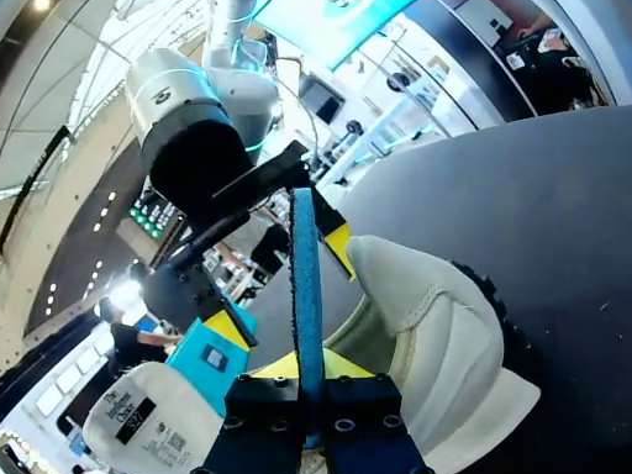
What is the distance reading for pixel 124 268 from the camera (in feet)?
17.973

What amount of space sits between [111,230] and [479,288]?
7.437m

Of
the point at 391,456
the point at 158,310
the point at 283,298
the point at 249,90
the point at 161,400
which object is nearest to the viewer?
the point at 391,456

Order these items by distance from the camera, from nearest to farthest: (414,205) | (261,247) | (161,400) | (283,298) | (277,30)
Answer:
(161,400), (414,205), (283,298), (277,30), (261,247)

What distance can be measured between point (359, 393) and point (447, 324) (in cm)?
4.0

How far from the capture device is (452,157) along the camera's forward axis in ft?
1.287

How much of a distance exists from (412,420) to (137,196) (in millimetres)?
6891

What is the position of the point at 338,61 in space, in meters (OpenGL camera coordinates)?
(0.116, 0.892, -1.102)

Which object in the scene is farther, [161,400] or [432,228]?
[432,228]

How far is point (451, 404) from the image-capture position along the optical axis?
76 millimetres

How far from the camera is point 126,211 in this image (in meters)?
5.292

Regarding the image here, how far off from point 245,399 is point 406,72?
12.691ft

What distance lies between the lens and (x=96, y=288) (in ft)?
17.051

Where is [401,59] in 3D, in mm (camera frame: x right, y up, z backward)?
(1145, 2389, -2780)

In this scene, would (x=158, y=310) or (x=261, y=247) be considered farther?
(x=261, y=247)

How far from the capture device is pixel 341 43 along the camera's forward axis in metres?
1.055

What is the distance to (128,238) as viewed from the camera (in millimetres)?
5470

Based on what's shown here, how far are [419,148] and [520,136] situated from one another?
0.361 meters

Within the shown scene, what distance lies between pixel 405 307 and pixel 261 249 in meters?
2.241

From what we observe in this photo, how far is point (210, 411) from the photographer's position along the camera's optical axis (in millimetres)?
120

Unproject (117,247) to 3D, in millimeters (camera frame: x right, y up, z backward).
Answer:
(-5142, -200, -5364)

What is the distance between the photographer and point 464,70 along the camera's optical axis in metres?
1.283

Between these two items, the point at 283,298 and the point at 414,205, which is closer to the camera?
the point at 414,205
